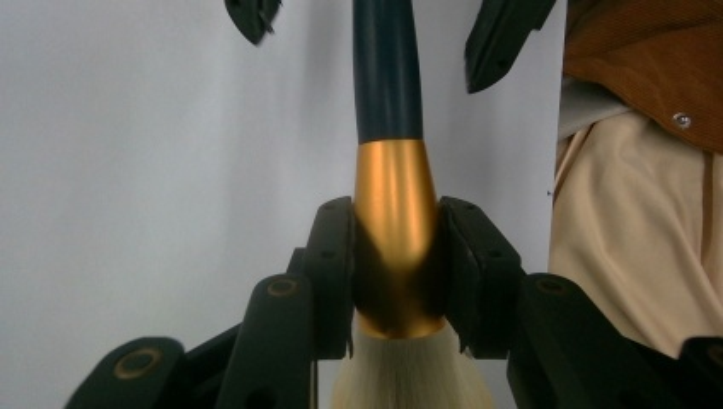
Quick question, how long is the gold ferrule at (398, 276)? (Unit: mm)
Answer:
39
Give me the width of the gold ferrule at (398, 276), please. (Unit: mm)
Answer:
16
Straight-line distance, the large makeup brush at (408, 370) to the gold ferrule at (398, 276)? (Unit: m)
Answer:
0.018
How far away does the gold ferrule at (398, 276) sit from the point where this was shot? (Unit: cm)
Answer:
7.3
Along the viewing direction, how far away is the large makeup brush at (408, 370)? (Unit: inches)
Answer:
2.8
